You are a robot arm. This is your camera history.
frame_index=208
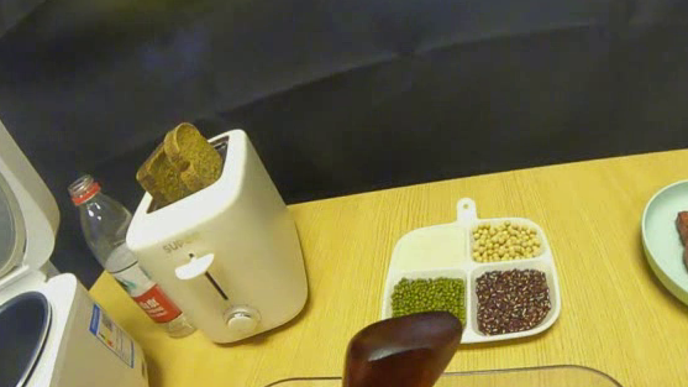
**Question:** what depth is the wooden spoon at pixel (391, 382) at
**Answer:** 3.2 inches.

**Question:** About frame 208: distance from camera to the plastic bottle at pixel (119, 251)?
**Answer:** 13.3 inches.

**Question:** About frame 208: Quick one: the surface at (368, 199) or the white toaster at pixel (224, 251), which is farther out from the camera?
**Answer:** The surface at (368, 199).

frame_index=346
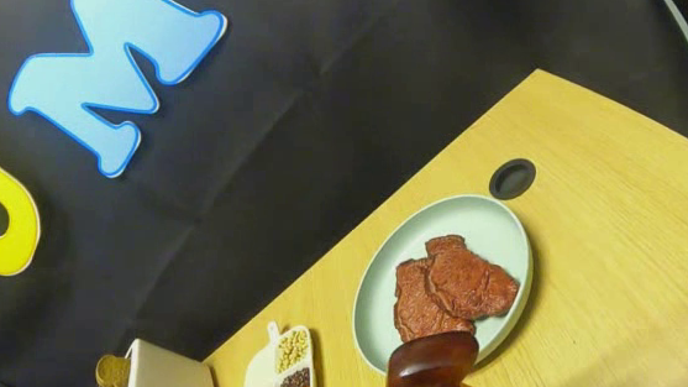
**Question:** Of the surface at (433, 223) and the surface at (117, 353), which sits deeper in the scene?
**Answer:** The surface at (117, 353).

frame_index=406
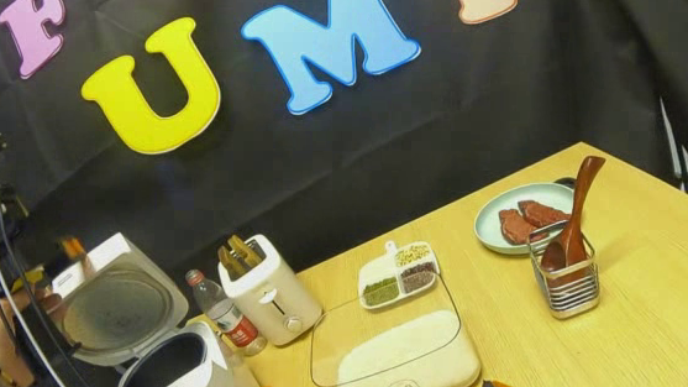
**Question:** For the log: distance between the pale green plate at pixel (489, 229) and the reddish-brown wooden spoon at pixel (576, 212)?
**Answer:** 10.9 inches.

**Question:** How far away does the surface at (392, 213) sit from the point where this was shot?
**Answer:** 39.4 inches.

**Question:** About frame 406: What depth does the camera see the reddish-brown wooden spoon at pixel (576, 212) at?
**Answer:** 17.4 inches.

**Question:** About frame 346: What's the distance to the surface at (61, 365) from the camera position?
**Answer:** 29.2 inches.

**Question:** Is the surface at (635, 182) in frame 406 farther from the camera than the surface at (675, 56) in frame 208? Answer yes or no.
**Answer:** Yes.

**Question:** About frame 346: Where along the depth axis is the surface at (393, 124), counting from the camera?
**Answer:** 24.1 inches.

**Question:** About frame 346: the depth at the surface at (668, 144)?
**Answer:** 9.7 inches.

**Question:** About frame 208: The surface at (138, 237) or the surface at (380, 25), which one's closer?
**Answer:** The surface at (138, 237).

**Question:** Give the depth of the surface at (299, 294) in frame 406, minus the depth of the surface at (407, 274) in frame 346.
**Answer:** 12.3 inches.

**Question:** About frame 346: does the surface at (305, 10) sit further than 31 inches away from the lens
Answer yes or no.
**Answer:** No.

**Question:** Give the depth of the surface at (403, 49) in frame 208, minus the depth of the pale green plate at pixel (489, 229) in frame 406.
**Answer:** -7.8 inches.

